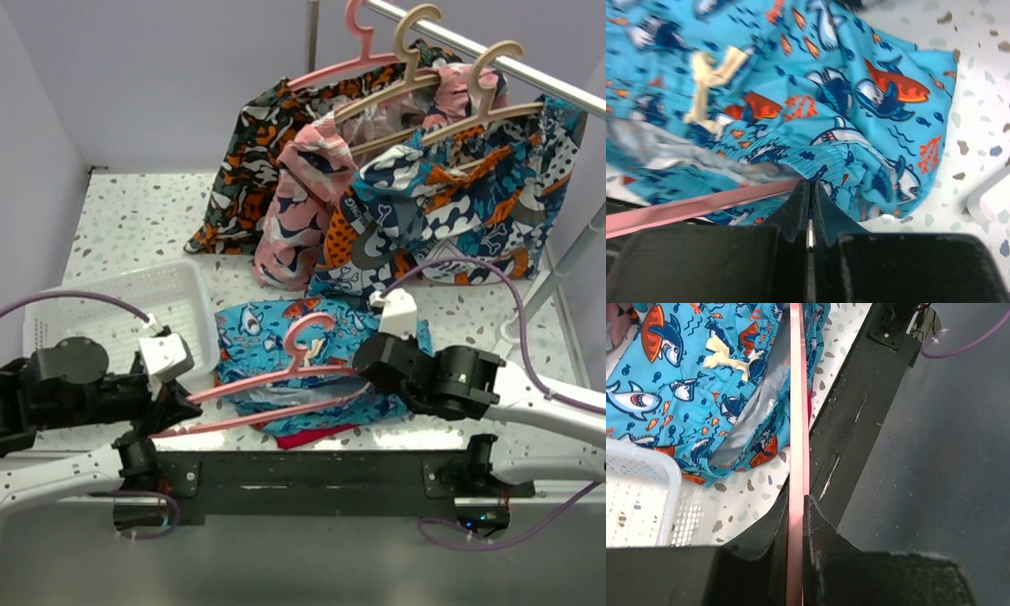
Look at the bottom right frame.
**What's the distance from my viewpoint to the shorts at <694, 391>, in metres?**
0.362 metres

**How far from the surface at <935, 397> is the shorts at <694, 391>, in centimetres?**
44.2 centimetres

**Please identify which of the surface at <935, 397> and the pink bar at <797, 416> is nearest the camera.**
The pink bar at <797, 416>

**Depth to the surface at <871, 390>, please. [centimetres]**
47.2 centimetres

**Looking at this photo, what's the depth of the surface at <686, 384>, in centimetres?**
36.7 centimetres

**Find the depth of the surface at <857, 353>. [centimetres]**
48.3 centimetres

